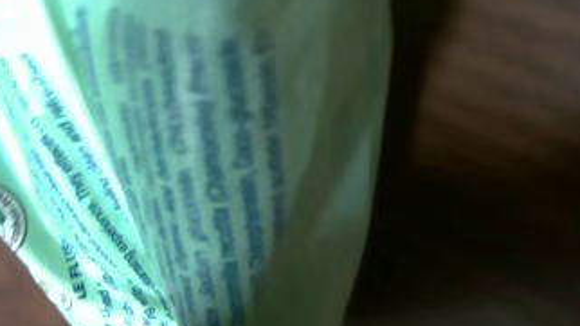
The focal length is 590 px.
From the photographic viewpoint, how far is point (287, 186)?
0.205ft

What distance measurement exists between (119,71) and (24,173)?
0.208 feet

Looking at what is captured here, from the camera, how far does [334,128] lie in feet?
0.215

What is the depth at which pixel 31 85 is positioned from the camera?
10.4cm

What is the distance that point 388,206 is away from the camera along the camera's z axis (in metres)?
0.086

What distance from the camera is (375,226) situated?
8.9 centimetres

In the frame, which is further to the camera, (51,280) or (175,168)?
(51,280)

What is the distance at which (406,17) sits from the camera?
0.073m

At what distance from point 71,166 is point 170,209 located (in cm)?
4.9

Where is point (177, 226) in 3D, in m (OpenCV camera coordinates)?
(-0.012, 0.007, 0.063)

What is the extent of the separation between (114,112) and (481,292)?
56 millimetres

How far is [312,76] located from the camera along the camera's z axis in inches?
2.39

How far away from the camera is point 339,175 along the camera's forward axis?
0.224 ft

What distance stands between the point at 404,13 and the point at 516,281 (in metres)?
0.039

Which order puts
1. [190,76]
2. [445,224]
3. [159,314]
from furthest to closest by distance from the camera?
[159,314]
[445,224]
[190,76]

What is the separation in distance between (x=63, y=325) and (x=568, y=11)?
15.5 centimetres

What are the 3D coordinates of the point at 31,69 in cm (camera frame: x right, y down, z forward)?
(-4.7, -1.7, 10.3)

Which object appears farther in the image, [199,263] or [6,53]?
[6,53]

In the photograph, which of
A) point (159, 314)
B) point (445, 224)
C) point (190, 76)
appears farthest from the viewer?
point (159, 314)

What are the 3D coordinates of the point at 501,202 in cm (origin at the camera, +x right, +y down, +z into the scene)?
(2.7, 0.5, 7.6)

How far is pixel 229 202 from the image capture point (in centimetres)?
6.1

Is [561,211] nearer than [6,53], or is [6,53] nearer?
[561,211]

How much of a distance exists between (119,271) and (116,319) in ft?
0.034
